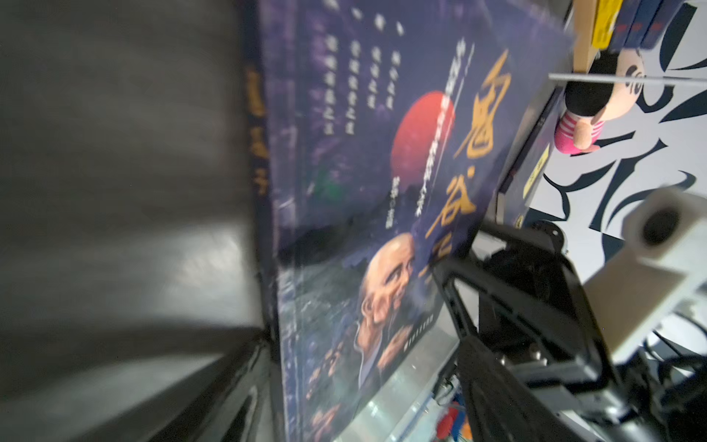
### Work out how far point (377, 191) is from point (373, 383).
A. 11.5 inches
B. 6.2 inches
B

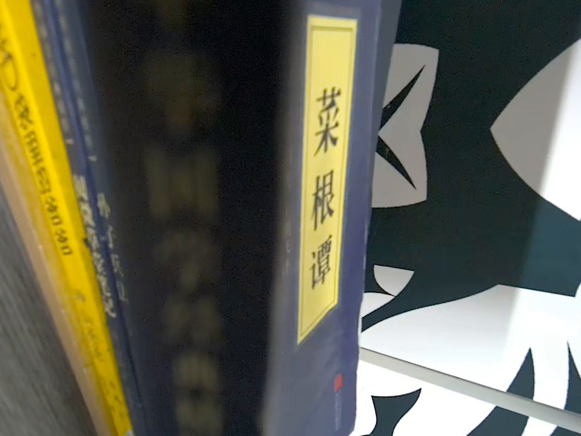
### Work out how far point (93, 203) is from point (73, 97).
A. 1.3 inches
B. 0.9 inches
B

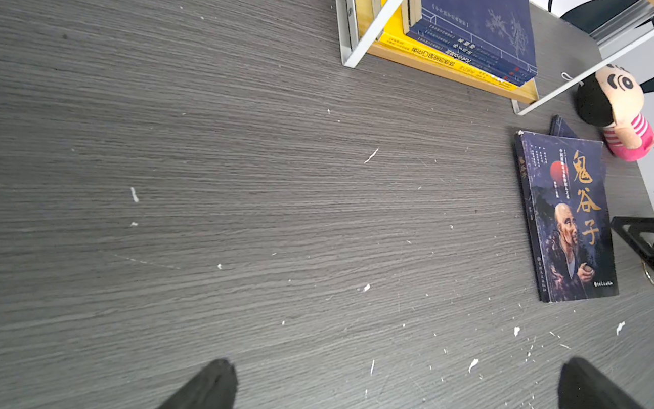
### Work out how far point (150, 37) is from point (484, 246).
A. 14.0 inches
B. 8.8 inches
A

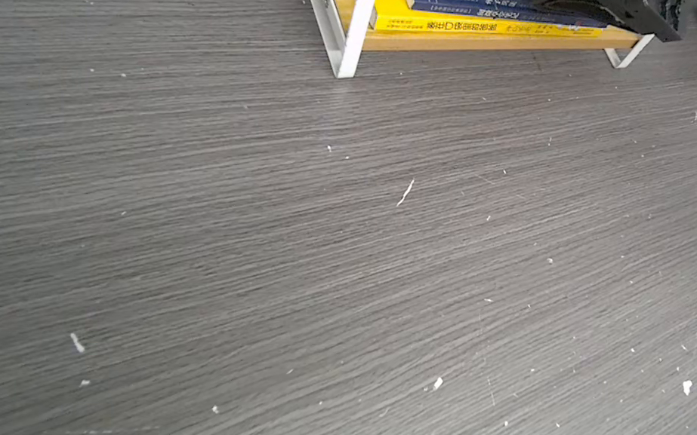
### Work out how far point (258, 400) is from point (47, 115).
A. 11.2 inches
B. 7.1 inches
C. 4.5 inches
B

